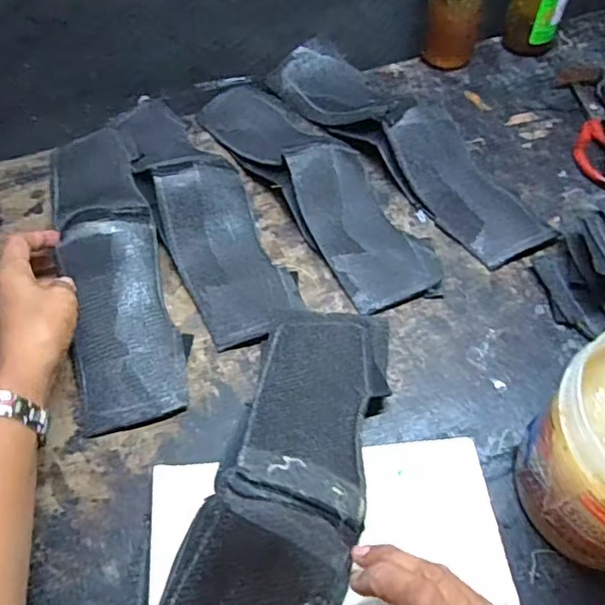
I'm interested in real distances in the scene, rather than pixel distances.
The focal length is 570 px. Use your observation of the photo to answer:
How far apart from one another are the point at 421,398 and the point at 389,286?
104 mm

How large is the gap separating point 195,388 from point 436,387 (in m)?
0.190

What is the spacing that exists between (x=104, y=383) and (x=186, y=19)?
0.388m

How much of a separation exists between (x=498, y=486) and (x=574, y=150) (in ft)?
1.251

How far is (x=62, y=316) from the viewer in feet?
1.318

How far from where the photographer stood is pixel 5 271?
15.98 inches

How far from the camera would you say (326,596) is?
31.6 centimetres

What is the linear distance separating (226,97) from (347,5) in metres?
0.175

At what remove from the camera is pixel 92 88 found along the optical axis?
0.614 metres

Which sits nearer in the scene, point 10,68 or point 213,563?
point 213,563

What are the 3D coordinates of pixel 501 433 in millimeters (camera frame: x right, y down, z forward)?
(149, 98, 422)

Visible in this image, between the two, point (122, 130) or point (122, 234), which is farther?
point (122, 130)

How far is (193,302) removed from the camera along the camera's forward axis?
1.615 feet

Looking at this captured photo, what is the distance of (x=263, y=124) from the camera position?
24.49 inches

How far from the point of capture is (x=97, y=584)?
367 millimetres

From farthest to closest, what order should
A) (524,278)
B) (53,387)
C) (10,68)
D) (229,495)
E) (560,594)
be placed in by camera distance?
(10,68) → (524,278) → (53,387) → (560,594) → (229,495)

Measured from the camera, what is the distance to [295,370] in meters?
0.415

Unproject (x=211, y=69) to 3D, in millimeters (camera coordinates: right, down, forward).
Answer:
(-105, -268, 652)

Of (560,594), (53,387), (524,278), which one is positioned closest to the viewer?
(560,594)

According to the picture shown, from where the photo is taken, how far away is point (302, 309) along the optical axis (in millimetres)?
466

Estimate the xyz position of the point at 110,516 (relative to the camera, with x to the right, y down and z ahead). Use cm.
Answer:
(-13.3, 14.8, 39.1)

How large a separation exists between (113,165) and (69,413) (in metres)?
0.259
